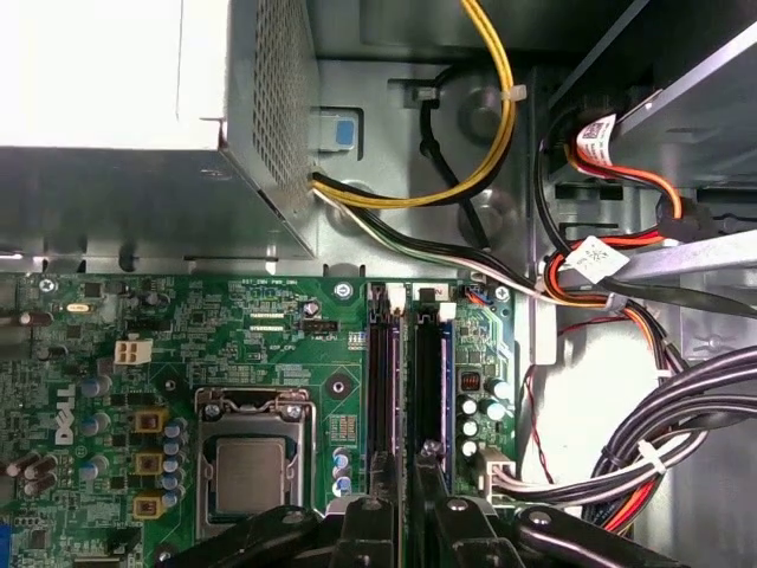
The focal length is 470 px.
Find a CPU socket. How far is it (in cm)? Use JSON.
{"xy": [256, 432], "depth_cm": 20.4}
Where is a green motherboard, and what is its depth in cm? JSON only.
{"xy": [163, 397], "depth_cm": 20.9}
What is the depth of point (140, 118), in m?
0.073
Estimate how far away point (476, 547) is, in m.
0.083
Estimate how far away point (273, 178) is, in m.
0.115
